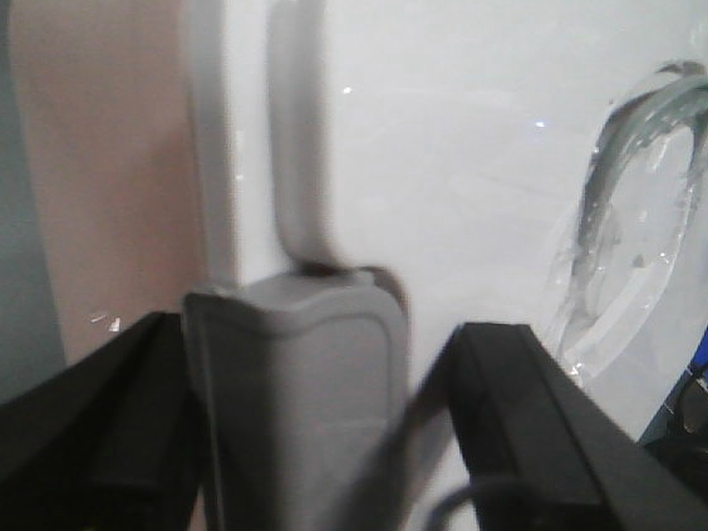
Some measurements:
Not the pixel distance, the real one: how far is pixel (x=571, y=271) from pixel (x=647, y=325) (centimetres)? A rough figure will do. 12 cm
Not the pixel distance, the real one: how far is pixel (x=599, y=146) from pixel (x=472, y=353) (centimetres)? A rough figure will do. 8 cm
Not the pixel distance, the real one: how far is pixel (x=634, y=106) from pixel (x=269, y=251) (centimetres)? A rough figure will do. 12 cm
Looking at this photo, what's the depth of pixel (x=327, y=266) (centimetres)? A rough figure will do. 9 cm
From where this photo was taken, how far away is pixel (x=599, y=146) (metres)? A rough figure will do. 0.16 m
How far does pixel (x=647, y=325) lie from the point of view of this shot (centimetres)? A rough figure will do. 27 cm
